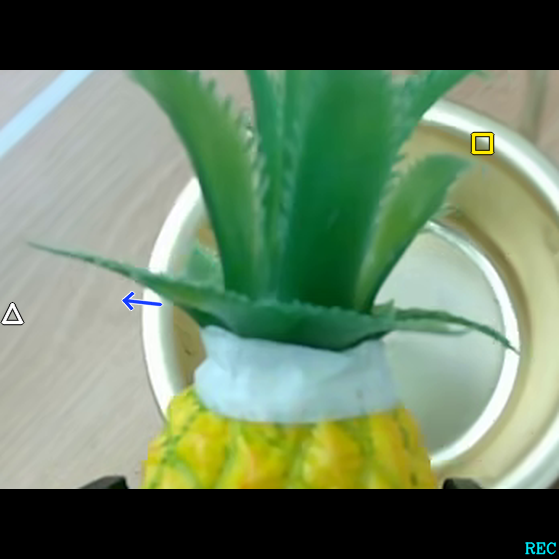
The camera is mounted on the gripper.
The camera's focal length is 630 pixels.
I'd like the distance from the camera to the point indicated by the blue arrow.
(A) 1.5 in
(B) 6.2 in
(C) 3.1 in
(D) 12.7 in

(D) 12.7 in

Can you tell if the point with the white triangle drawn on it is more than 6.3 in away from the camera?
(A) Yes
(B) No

(A) Yes

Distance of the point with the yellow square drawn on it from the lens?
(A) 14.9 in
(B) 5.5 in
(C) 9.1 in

(C) 9.1 in

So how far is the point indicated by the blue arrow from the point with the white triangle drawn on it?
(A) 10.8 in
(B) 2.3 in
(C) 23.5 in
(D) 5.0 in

(B) 2.3 in

